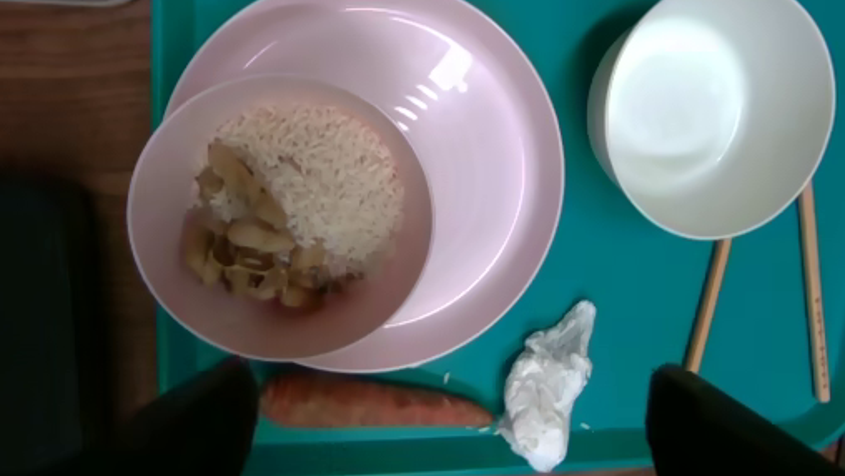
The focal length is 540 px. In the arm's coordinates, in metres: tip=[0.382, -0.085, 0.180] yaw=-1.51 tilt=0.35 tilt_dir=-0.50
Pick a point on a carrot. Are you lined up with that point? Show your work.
Carrot: at (310, 400)
Going straight down, the gripper lands at: (386, 211)
Error right in the image: about -0.038 m
Error up in the image: about -0.090 m
Image right, in the arm's axes = (cos(yaw), sin(yaw)) = (cos(-1.51), sin(-1.51)) = (0.061, -0.998)
Image up, in the arm's axes = (-sin(yaw), cos(yaw)) = (0.998, 0.061)
Move = error right * image right + error up * image up = -0.038 * (0.061, -0.998) + (-0.090) * (0.998, 0.061) = (-0.092, 0.032) m
Target = tip + move = (0.382, -0.085) + (-0.092, 0.032) = (0.290, -0.053) m
Distance to move = sqrt((-0.092)^2 + 0.032^2) = 0.097 m
Lined up (within 0.02 m)? 0.097 >= 0.02, so no
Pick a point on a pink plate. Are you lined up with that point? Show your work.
Pink plate: at (365, 32)
Going straight down, the gripper lands at: (386, 211)
Error right in the image: about -0.008 m
Error up in the image: about 0.083 m
Image right, in the arm's axes = (cos(yaw), sin(yaw)) = (cos(-1.51), sin(-1.51)) = (0.061, -0.998)
Image up, in the arm's axes = (-sin(yaw), cos(yaw)) = (0.998, 0.061)
Move = error right * image right + error up * image up = -0.008 * (0.061, -0.998) + 0.083 * (0.998, 0.061) = (0.082, 0.013) m
Target = tip + move = (0.382, -0.085) + (0.082, 0.013) = (0.464, -0.072) m
Distance to move = sqrt(0.082^2 + 0.013^2) = 0.083 m
Lined up (within 0.02 m)? 0.083 >= 0.02, so no
